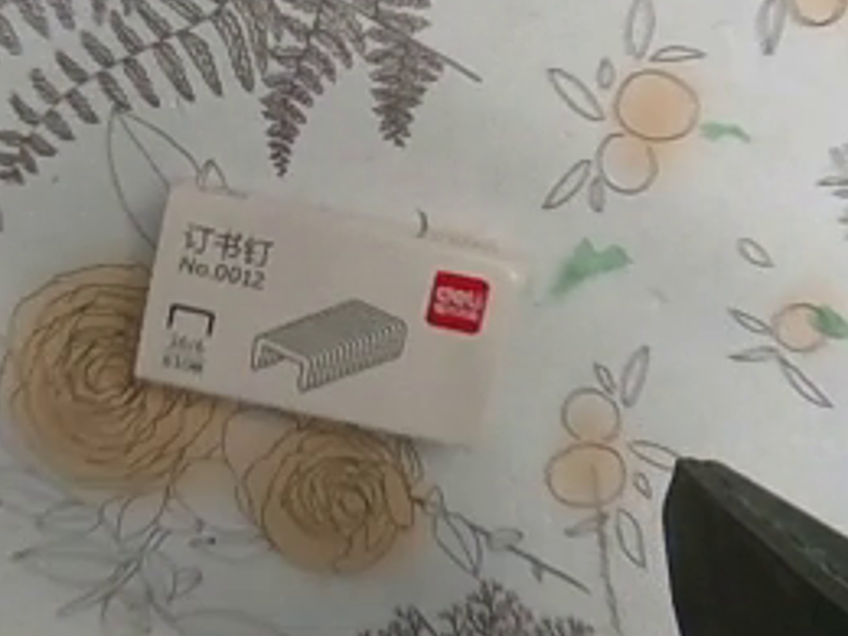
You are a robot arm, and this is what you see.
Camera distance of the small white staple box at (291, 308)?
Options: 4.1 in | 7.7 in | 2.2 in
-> 7.7 in
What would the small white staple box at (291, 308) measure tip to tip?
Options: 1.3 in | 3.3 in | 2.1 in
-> 2.1 in
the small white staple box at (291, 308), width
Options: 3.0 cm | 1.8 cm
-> 3.0 cm
